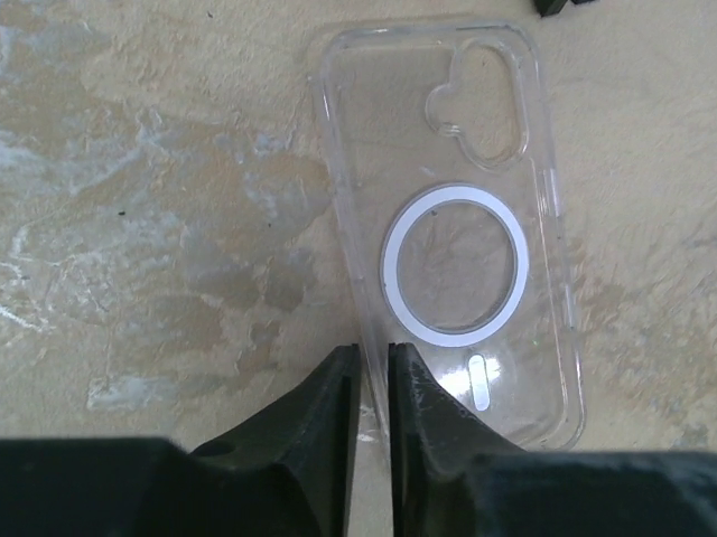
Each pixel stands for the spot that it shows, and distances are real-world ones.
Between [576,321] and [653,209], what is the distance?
0.06 m

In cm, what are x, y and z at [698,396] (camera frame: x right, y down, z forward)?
(15.8, 6.0, 20.9)

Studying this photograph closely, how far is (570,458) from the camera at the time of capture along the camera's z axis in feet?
0.10

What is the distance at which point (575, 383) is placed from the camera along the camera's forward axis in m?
0.18

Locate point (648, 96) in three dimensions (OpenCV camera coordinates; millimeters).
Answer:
(118, -70, 186)

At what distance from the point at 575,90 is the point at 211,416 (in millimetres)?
169

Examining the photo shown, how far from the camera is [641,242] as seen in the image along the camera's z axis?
0.19m

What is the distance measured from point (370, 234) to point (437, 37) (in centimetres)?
6.9

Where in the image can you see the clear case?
(457, 224)

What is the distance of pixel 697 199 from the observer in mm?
199

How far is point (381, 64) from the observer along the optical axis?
0.15m

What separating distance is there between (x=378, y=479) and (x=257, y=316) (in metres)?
0.07

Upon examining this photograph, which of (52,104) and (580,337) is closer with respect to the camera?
(52,104)

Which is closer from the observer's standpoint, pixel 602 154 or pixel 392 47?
pixel 392 47

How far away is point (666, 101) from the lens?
7.48 inches

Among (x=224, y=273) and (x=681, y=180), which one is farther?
(x=681, y=180)

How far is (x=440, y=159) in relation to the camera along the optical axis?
0.16m

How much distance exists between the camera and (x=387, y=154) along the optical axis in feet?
0.50
